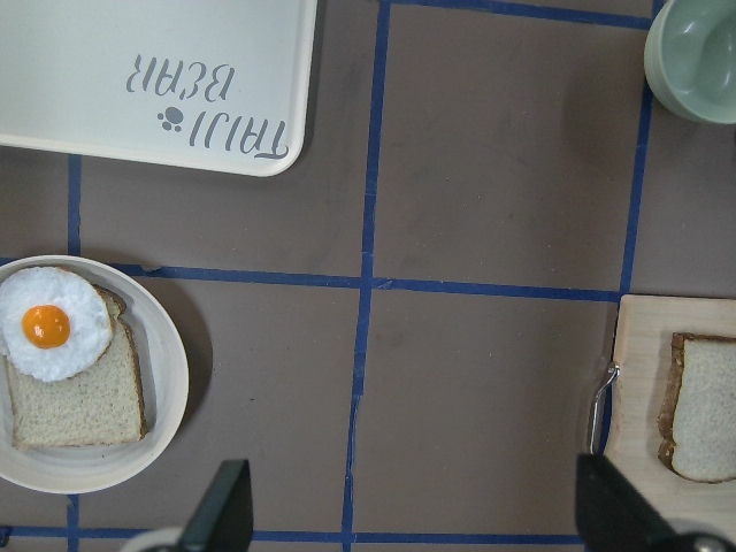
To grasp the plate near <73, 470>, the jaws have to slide left.
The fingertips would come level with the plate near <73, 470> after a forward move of 285 mm.
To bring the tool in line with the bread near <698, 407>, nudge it right.
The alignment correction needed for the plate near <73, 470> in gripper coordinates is 269 mm left and 136 mm down.
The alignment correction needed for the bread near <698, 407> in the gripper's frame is 287 mm right and 92 mm down.
